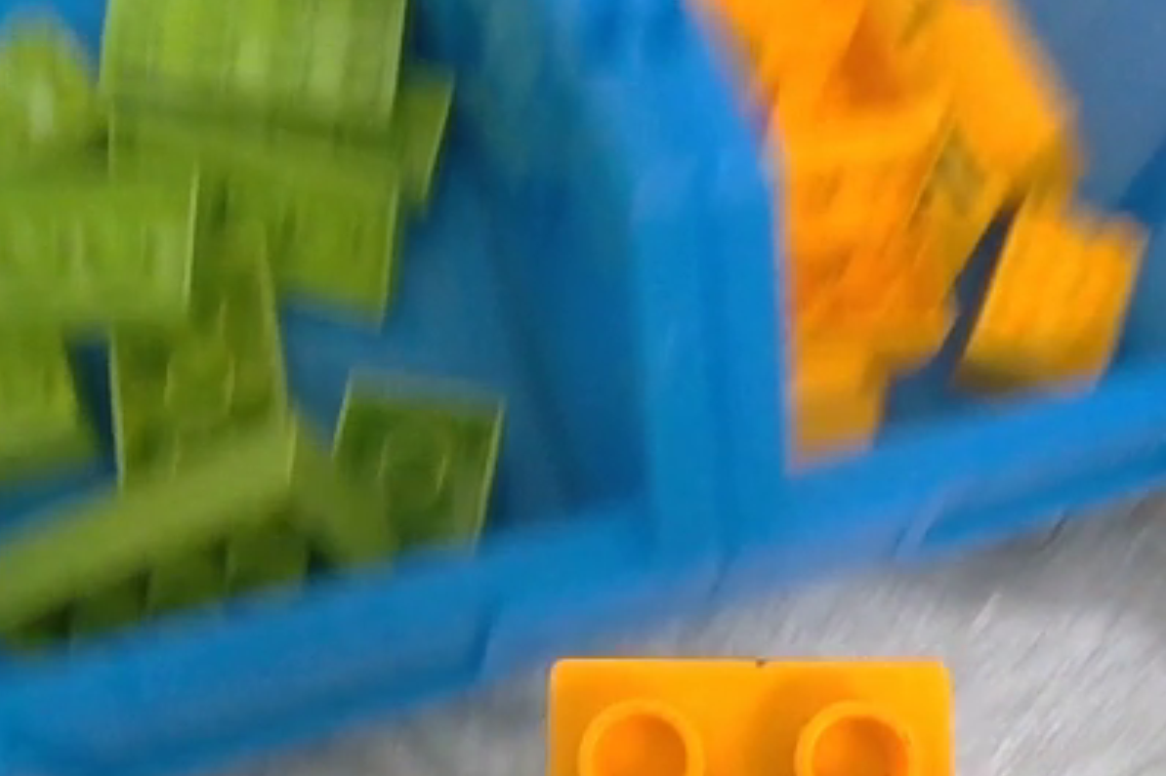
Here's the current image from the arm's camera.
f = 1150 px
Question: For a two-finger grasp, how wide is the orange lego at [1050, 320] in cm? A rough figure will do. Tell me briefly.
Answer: Probably around 3 centimeters.

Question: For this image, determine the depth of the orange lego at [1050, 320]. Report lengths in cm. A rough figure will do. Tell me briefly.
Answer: 27 centimeters.

